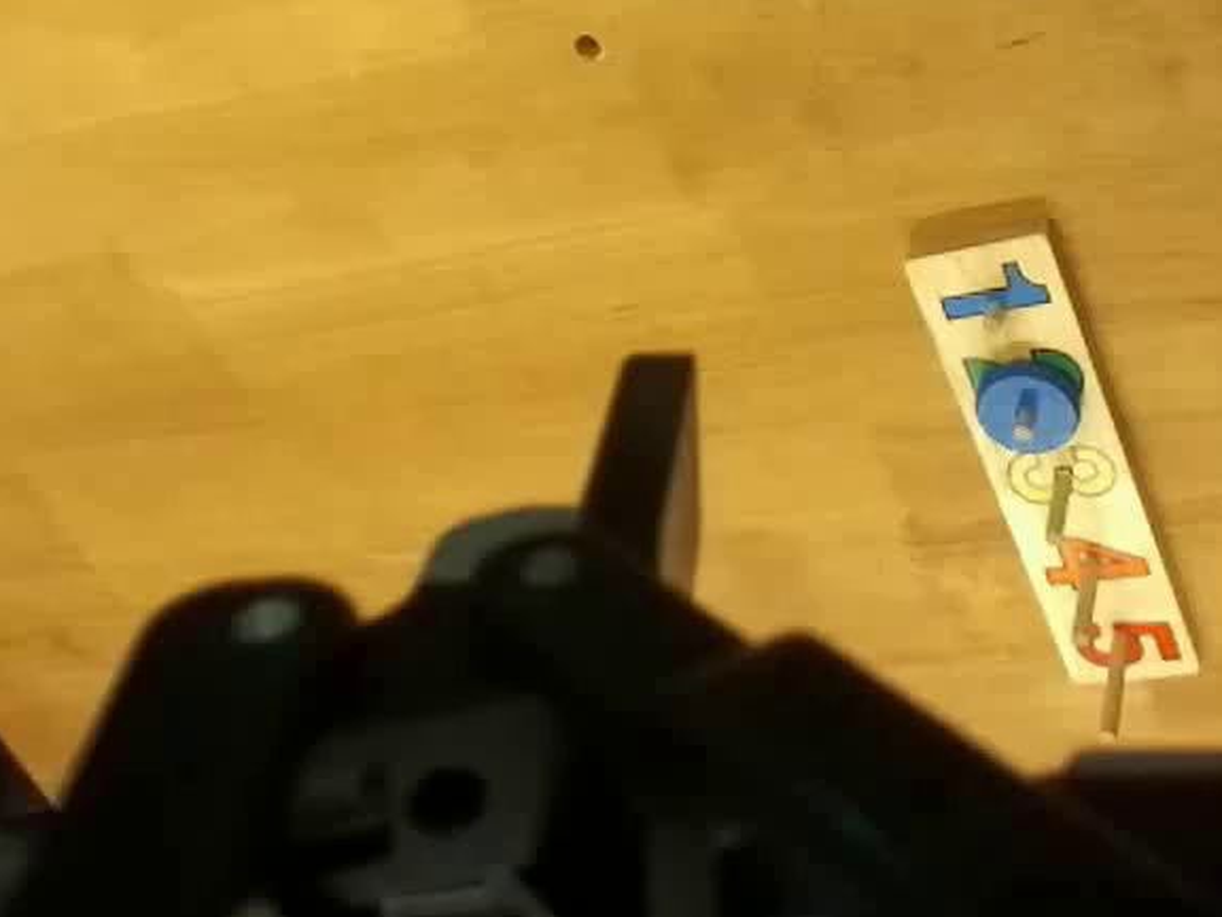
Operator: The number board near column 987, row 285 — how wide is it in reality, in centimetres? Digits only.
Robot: 5.5
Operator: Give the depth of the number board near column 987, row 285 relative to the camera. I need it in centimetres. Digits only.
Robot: 54.7
